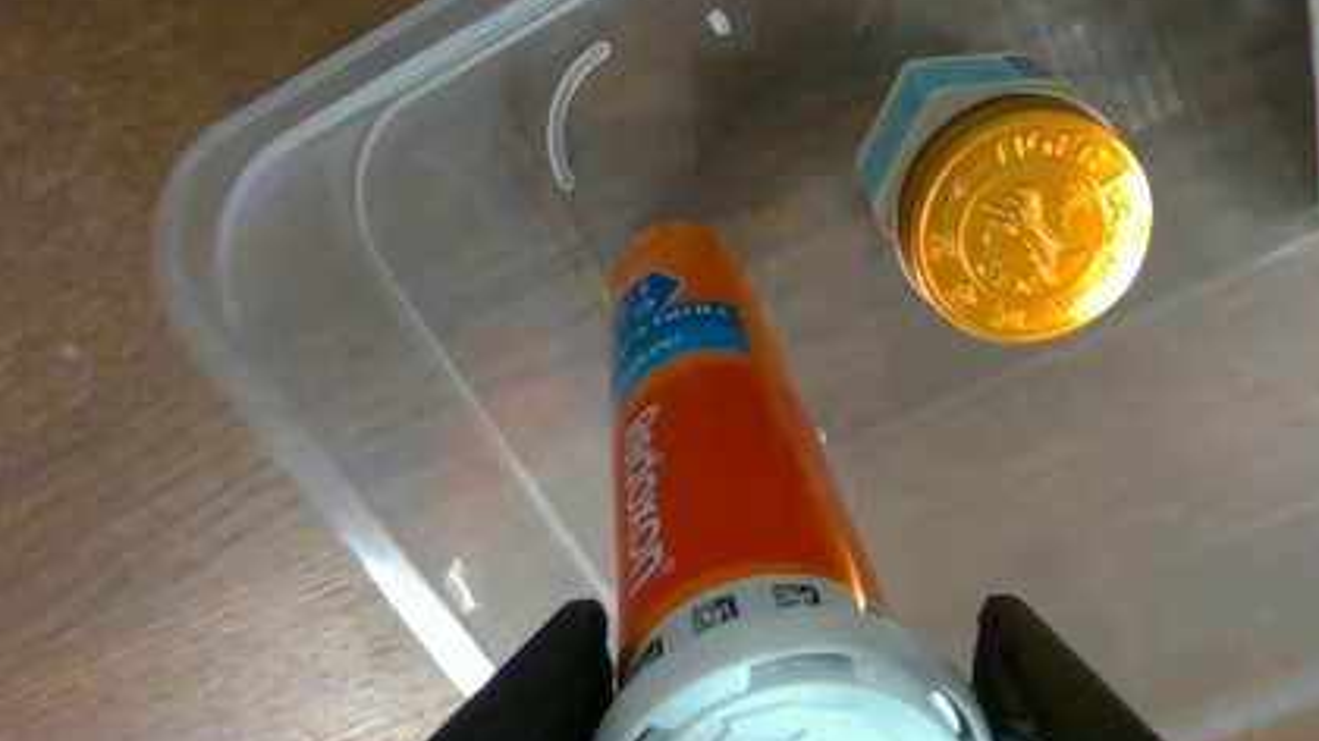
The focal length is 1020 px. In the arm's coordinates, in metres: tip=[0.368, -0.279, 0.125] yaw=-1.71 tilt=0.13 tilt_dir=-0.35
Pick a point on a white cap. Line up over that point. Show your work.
White cap: at (789, 739)
Where the gripper would land: (786, 247)
Error right in the picture ≈ -0.001 m
Error up in the picture ≈ 0.009 m (measured parallel to the ground, though from here the point appears below the landing spot)
Picture right, in the arm's axes = (cos(yaw), sin(yaw)) = (cos(-1.71), sin(-1.71)) = (-0.139, -0.990)
Picture up, in the arm's axes = (-sin(yaw), cos(yaw)) = (0.990, -0.139)
Move = error right × picture right + error up × picture up = -0.001 × (-0.139, -0.990) + 0.009 × (0.990, -0.139) = (0.009, 0.000) m
Goal = tip + move = (0.368, -0.279) + (0.009, 0.000) = (0.377, -0.279) m
Length of the move = √(0.009² + 0.000²) = 0.009 m
Already lined up (within 0.02 m)? 0.009 < 0.02, so yes
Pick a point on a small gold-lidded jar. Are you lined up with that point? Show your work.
Small gold-lidded jar: at (1012, 189)
Where the gripper would land: (786, 247)
Error right in the picture ≈ 0.034 m
Error up in the picture ≈ 0.027 m
Picture right, in the arm's axes = (cos(yaw), sin(yaw)) = (cos(-1.71), sin(-1.71)) = (-0.139, -0.990)
Picture up, in the arm's axes = (-sin(yaw), cos(yaw)) = (0.990, -0.139)
Move = error right × picture right + error up × picture up = 0.034 × (-0.139, -0.990) + 0.027 × (0.990, -0.139) = (0.022, -0.037) m
Goal = tip + move = (0.368, -0.279) + (0.022, -0.037) = (0.390, -0.316) m
Length of the move = √(0.022² + (-0.037)²) = 0.043 m
Lined up (within 0.02 m)? 0.043 ≥ 0.02, so no
